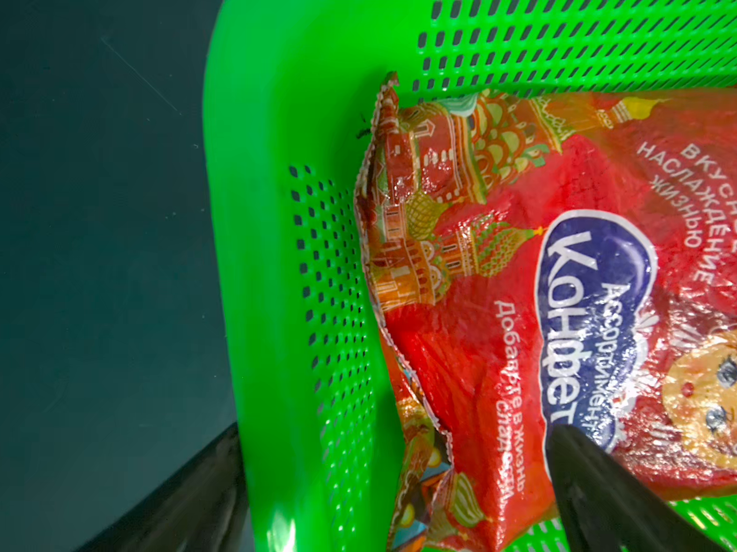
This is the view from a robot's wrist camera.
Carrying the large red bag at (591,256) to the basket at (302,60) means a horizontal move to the left in the frame.
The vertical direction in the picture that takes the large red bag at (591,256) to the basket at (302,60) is up.
